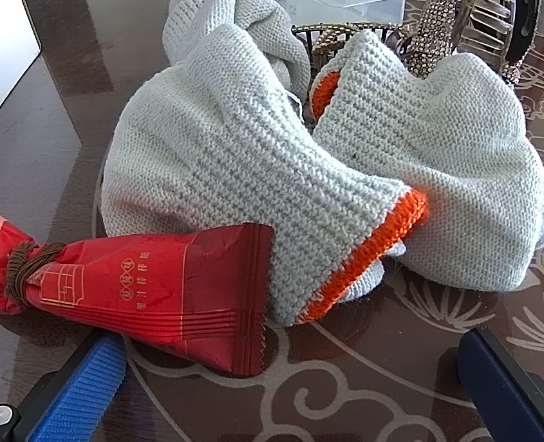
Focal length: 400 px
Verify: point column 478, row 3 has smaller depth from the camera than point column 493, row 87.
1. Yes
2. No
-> 2. No
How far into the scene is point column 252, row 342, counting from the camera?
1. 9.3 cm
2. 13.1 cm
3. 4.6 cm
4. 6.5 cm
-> 1. 9.3 cm
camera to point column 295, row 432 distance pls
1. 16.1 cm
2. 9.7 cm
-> 2. 9.7 cm
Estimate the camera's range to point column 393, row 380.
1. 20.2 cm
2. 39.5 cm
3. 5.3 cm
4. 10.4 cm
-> 4. 10.4 cm
